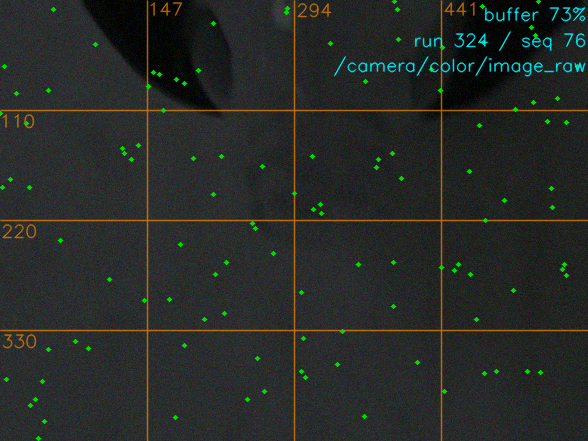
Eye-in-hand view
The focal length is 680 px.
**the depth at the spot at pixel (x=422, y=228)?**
0.15 m

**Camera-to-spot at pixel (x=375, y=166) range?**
0.15 m

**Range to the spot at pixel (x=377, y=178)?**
0.15 m

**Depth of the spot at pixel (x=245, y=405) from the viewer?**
0.15 m

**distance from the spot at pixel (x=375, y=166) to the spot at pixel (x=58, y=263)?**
0.07 m

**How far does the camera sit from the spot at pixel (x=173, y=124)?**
0.15 m

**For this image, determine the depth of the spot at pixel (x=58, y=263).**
0.15 m

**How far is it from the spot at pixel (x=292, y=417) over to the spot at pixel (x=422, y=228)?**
0.05 m

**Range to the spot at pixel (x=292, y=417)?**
0.15 m

